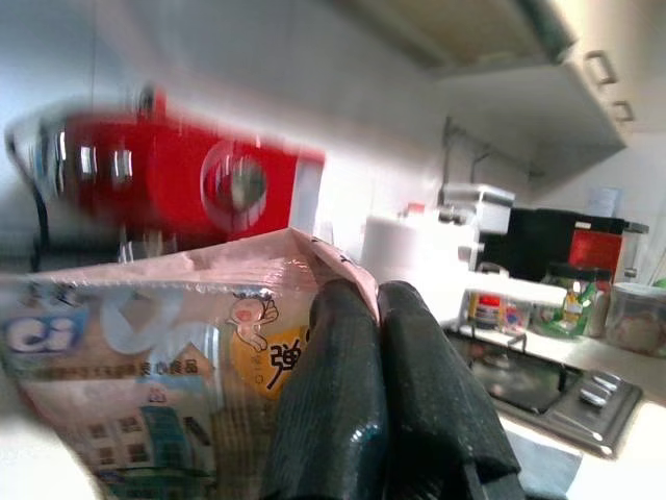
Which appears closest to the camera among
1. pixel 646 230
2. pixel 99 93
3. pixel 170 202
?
pixel 170 202

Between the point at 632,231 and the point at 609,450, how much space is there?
2.799 ft

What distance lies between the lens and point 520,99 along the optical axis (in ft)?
3.453

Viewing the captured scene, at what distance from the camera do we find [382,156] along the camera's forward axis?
904 mm

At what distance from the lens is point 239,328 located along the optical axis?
0.108 m

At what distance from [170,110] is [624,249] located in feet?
3.619

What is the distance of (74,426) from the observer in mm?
112

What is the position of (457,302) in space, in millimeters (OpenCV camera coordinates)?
(209, 88, 712)

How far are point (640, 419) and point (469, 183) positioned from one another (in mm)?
770

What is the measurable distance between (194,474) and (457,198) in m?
1.032

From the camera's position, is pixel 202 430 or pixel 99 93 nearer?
pixel 202 430

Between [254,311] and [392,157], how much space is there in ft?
2.834

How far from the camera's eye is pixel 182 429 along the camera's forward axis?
108 millimetres

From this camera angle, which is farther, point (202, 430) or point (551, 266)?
point (551, 266)

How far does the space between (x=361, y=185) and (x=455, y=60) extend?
0.343 metres

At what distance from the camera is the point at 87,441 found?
11.2 cm

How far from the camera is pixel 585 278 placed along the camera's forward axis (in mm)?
881

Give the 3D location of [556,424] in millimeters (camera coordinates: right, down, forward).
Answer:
(249, 194, 469)

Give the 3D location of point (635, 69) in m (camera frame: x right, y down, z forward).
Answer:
(0.715, -0.427, 0.993)

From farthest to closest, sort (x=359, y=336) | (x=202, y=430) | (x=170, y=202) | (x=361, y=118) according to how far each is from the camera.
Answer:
(x=361, y=118), (x=170, y=202), (x=202, y=430), (x=359, y=336)

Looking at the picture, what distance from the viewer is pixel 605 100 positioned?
1.015m

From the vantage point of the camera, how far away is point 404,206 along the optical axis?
3.245ft

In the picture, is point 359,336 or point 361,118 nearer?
point 359,336
